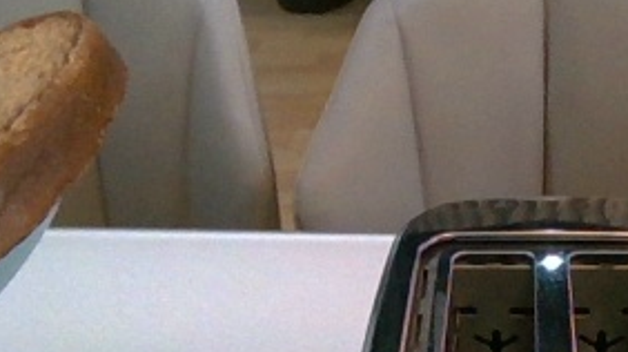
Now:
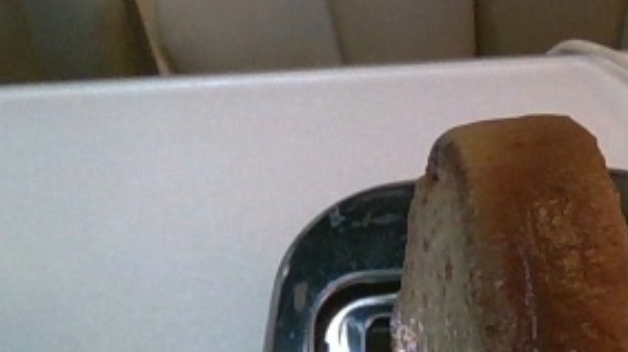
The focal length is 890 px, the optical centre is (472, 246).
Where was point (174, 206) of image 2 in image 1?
[296, 310]
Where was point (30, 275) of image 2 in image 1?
[178, 345]
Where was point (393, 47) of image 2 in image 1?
hidden
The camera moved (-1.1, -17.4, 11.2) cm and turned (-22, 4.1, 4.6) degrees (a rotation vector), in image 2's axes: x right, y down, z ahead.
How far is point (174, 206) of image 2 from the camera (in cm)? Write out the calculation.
Match in image 1: (296, 310)
Lens distortion: small
With the camera's turn undone = (296, 310) rotated by (22, -4.1, -4.6) degrees = (210, -25)
Parallax in y = -25 - 206 = -231 px
Pixels from centre = -25 - 246 = -271 px
Depth = (focal length · move down - pixels from centre · move ahead) / parallax = (890 · (-17.4) - (-271) · 11.2) / (-231) = (-15486 - (-3035.2)) / (-231) = -12450.8 / (-231) = 53.9 cm
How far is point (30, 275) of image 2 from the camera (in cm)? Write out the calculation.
Match in image 1: (178, 345)
Lens distortion: small
With the camera's turn undone = (178, 345) rotated by (22, -4.1, -4.6) degrees = (91, 23)
Parallax in y = 23 - 275 = -252 px
Pixels from centre = 23 - 246 = -223 px
Depth = (focal length · move down - pixels from centre · move ahead) / parallax = (890 · (-17.4) - (-223) · 11.2) / (-252) = (-15486 - (-2497.6)) / (-252) = -12988.4 / (-252) = 51.5 cm
